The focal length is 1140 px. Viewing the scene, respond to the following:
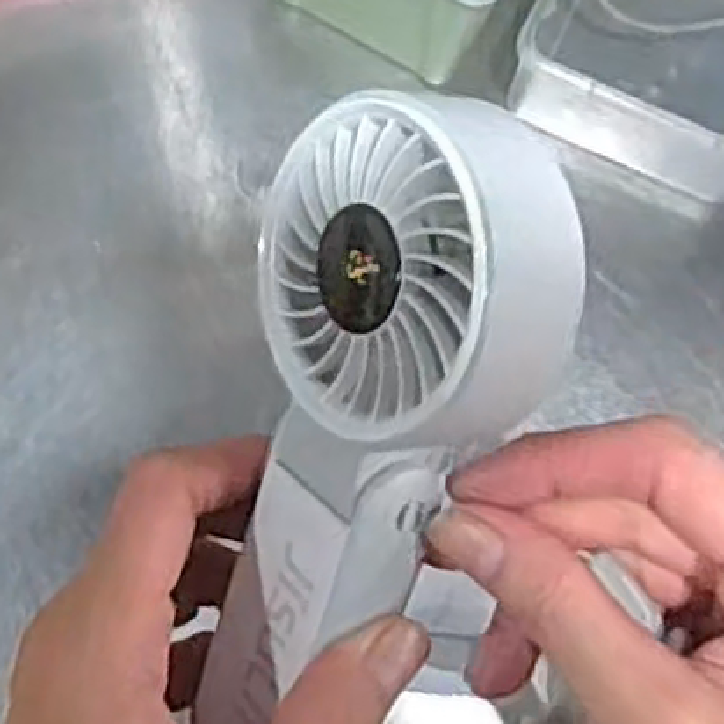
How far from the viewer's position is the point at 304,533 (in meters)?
0.29

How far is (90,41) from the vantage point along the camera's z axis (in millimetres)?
651

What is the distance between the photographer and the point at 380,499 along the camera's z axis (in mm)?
279

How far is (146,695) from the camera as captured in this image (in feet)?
0.89

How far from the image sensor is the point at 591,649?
0.882ft

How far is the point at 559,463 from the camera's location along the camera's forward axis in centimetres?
28.0

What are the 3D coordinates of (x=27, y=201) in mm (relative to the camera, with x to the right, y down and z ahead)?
(-196, -94, 645)

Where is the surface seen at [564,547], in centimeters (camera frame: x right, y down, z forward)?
(4.5, 4.1, 28.2)

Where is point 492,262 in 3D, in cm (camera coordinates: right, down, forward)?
(2.6, -2.1, 23.9)

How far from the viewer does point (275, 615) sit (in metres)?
0.30

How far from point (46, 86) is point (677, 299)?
1.253 ft

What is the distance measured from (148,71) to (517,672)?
455 mm

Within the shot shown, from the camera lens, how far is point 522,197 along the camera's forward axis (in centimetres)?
24.7

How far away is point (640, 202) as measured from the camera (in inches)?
26.64
